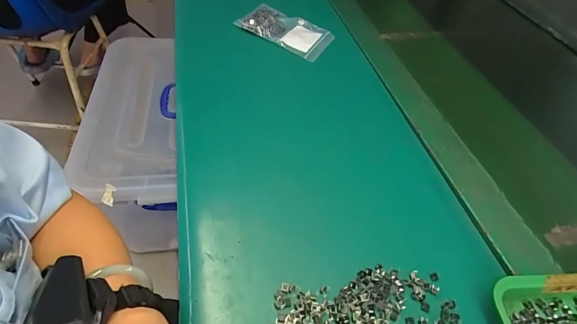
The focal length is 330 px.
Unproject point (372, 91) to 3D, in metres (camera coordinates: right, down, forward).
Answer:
(0.121, -0.105, 0.479)

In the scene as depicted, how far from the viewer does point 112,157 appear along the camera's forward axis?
0.811m

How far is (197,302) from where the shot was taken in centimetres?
27.6

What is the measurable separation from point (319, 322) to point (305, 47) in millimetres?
409

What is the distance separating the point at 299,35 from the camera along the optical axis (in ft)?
1.851

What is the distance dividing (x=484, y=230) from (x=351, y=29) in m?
0.447

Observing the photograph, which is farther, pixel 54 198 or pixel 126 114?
pixel 126 114

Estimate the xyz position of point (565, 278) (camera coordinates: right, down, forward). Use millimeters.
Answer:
(239, 100, 301)

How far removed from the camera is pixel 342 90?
493 mm

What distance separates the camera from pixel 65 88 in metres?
1.437

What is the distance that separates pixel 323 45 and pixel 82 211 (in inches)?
17.01

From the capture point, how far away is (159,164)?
2.589ft

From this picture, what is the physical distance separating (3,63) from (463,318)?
6.007 ft

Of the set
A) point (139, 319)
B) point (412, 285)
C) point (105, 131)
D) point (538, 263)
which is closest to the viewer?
point (139, 319)

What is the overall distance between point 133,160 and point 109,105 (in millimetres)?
385

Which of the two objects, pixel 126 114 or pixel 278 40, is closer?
pixel 278 40

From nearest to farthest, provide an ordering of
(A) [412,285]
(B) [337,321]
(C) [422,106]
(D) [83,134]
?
(B) [337,321], (A) [412,285], (C) [422,106], (D) [83,134]

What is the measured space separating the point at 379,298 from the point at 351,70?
34.1 cm

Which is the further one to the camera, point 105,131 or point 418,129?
point 105,131

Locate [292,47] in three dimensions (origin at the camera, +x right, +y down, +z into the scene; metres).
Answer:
(0.005, -0.188, 0.528)

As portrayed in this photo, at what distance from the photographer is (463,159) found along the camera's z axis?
427mm

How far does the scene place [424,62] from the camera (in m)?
0.634

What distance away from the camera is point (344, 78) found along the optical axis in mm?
505
